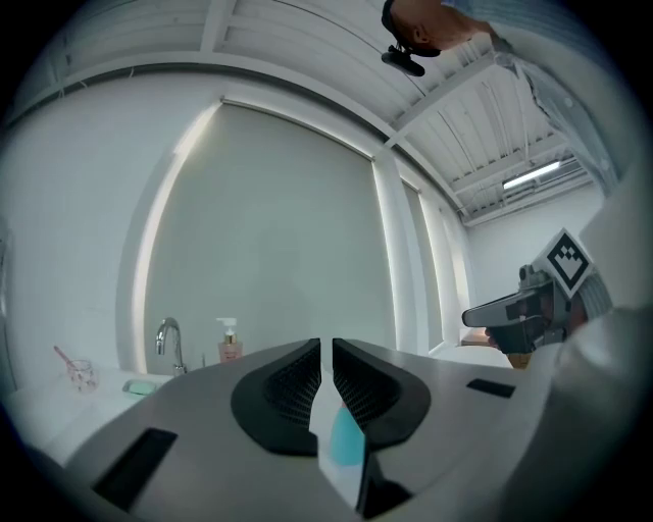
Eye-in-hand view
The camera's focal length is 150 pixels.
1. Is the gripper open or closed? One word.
Open
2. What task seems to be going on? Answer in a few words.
Handling items near a sink
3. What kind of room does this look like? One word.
Bathroom
4. What's the range from the camera to the pump bottle at pixel column 230, row 340 in centimeters? Digits only.
37.6
5. The pump bottle at pixel column 230, row 340 from pixel column 311, row 327, distance in centimeters? Digits only.
45.4
6. What's the distance from my viewpoint to pixel column 274, row 282 in centimeters? Digits only.
72.3
